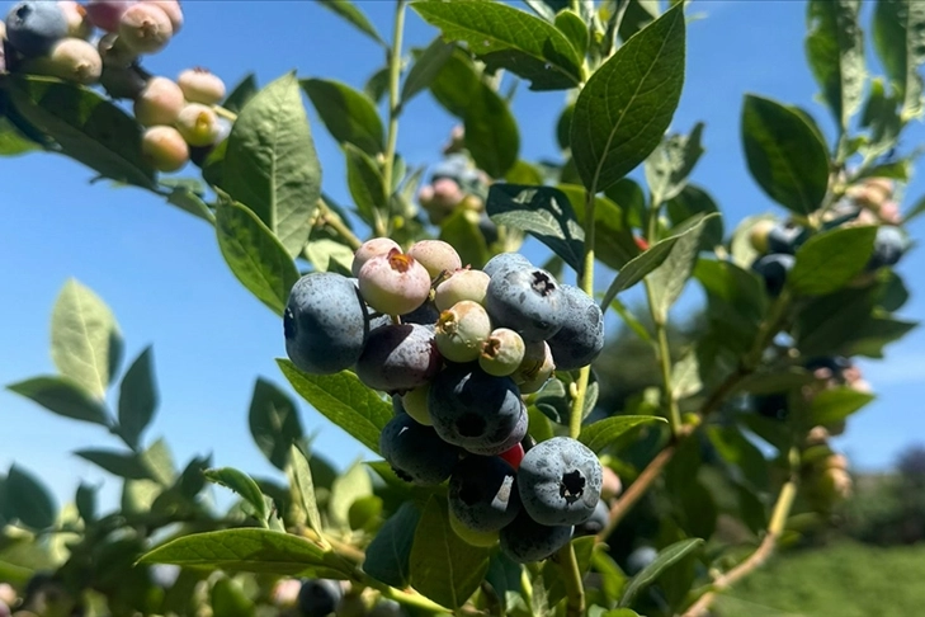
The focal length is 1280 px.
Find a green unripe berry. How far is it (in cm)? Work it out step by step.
Pixel: (462, 331)
Edges: (448, 359), (476, 302)
Apparent size = √((476 - 448)² + (359 - 302)²) = 64 px
True size ≈ 1.0 cm
Distance = focal length × true size / apparent size = 1280 × 1.0 / 64 = 20.0 cm
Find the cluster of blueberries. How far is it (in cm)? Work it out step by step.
Pixel: (462, 380)
Edges: (355, 253), (581, 524)
Apparent size = √((581 - 355)² + (524 - 253)²) = 353 px
True size ≈ 5.7 cm
Distance = focal length × true size / apparent size = 1280 × 5.7 / 353 = 20.7 cm
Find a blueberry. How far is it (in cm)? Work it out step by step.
Pixel: (325, 323)
Edges: (325, 272), (325, 373)
Apparent size = 373 - 272 = 101 px
True size ≈ 1.6 cm
Distance = focal length × true size / apparent size = 1280 × 1.6 / 101 = 20.3 cm
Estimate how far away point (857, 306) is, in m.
0.383
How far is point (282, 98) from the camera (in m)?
0.267
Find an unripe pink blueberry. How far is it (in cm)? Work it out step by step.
Pixel: (70, 61)
Edges: (28, 61), (102, 62)
Apparent size = √((102 - 28)² + (62 - 61)²) = 74 px
True size ≈ 1.6 cm
Distance = focal length × true size / apparent size = 1280 × 1.6 / 74 = 27.7 cm
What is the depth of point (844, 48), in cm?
37.0
